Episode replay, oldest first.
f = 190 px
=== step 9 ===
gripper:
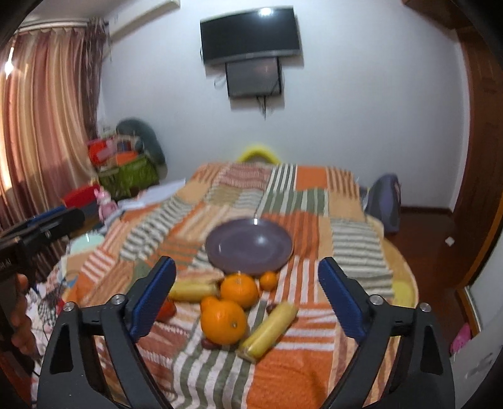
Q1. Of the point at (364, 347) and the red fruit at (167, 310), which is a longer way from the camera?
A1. red fruit at (167, 310)

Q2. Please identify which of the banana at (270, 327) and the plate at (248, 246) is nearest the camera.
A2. banana

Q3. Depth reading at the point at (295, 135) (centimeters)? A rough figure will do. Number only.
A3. 137

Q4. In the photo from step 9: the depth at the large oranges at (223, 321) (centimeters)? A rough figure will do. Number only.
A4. 22

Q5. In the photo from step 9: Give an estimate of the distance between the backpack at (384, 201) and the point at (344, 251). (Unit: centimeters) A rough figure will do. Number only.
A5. 113

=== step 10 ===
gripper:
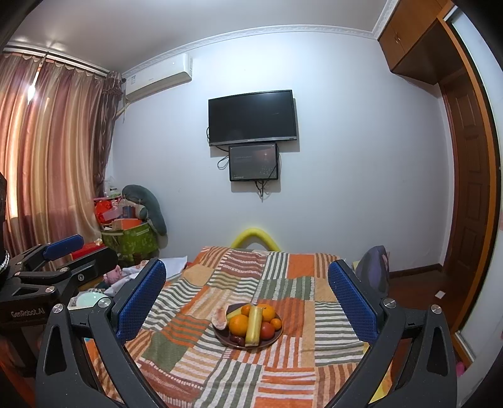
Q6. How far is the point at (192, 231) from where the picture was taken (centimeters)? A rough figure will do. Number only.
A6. 179

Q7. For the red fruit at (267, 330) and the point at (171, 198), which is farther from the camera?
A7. point at (171, 198)

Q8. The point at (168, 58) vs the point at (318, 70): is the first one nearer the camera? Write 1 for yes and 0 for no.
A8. 0

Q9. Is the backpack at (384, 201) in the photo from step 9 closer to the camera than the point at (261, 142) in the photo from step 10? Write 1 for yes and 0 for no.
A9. 1

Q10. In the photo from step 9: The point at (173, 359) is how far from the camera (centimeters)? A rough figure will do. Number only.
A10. 19

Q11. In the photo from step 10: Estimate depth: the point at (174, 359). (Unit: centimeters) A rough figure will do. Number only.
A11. 33

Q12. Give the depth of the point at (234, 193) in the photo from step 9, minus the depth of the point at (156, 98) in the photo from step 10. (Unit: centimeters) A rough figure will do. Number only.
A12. -103

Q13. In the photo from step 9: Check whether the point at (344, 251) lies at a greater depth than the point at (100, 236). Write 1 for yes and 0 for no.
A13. 0

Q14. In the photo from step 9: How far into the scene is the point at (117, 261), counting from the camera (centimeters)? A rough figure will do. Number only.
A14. 42

